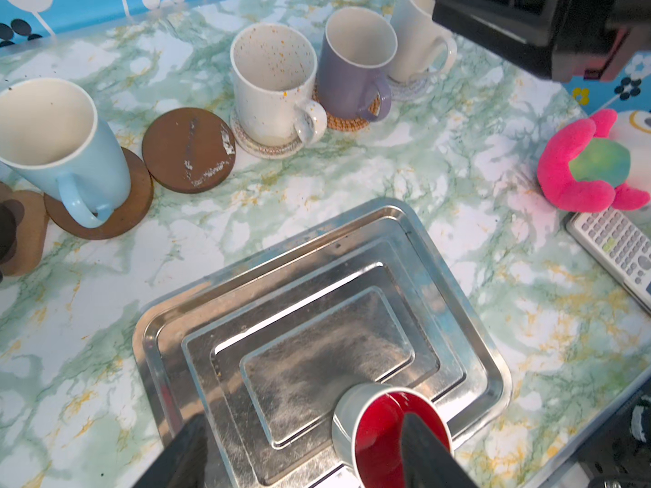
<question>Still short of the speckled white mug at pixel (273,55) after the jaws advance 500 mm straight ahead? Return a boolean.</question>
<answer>False</answer>
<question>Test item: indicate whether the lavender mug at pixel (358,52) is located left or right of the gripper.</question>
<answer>Right.</answer>
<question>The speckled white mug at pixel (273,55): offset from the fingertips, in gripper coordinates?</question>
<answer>Left 3 cm, then up 12 cm, then forward 36 cm.</answer>
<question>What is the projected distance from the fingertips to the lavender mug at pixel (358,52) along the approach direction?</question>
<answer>Around 42 cm.</answer>
